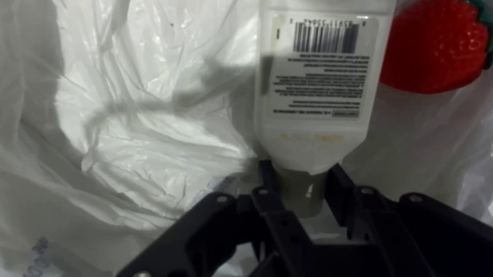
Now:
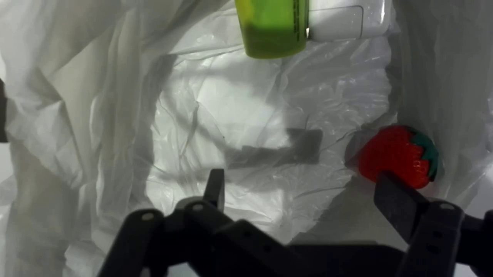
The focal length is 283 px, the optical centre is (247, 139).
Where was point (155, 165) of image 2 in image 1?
[68, 77]
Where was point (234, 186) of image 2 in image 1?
[187, 110]
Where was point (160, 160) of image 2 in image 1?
[74, 67]
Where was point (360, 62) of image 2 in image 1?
out of view
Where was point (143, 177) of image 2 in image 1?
[48, 95]
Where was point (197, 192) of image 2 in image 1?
[133, 121]
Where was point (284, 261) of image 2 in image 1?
on the gripper
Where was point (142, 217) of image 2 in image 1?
on the gripper
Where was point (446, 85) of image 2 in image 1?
out of view
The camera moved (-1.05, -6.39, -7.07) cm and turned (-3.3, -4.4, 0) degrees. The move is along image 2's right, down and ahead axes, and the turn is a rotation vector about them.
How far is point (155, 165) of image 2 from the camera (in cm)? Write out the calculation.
In image 1: (68, 77)
Lens distortion: small
Corrected for the turn = (68, 77) rotated by (3.3, 4.4, 0) degrees = (95, 63)
Disparity in y = 63 − 165 = -102 px
Pixels from centre = 63 − 139 = -76 px
Depth = (focal length × move down − pixels from centre × move ahead) ÷ disparity = (283 × (-6.39) − (-76) × (-7.07)) ÷ (-102) = (-1808.37 − 537.32) ÷ (-102) = -2345.69 ÷ (-102) = 23.0 cm
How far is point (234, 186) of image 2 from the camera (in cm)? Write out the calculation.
In image 1: (187, 110)
Lens distortion: small
Corrected for the turn = (187, 110) rotated by (3.3, 4.4, 0) degrees = (209, 94)
Disparity in y = 94 − 186 = -92 px
Pixels from centre = 94 − 139 = -45 px
Depth = (focal length × move down − pixels from centre × move ahead) ÷ disparity = (283 × (-6.39) − (-45) × (-7.07)) ÷ (-92) = (-1808.37 − 318.15) ÷ (-92) = -2126.52 ÷ (-92) = 23.1 cm
